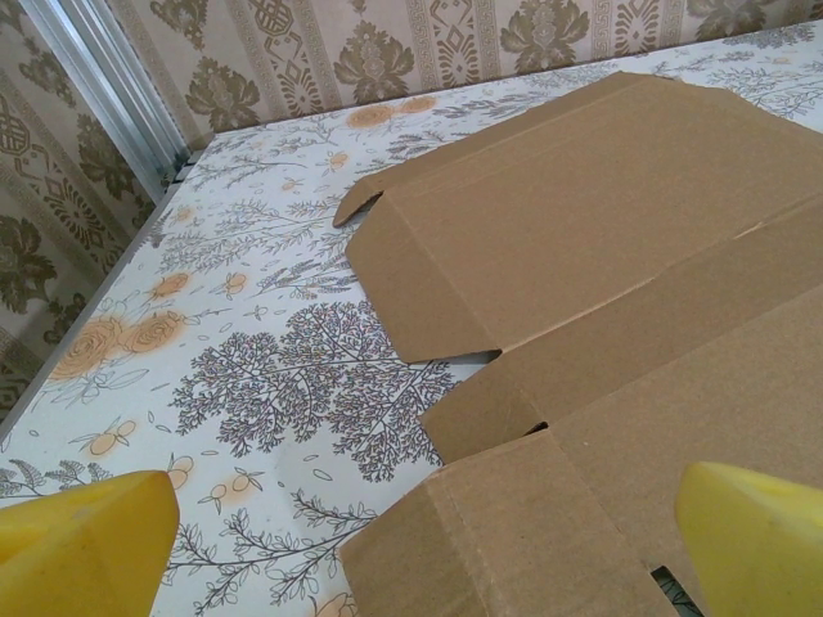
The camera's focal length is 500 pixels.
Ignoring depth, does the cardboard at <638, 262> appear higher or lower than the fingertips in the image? The cardboard at <638, 262> is higher in the image.
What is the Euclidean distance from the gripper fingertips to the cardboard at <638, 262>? 16 cm, roughly.
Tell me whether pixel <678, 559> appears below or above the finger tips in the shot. In the shot, pixel <678, 559> is below the finger tips.
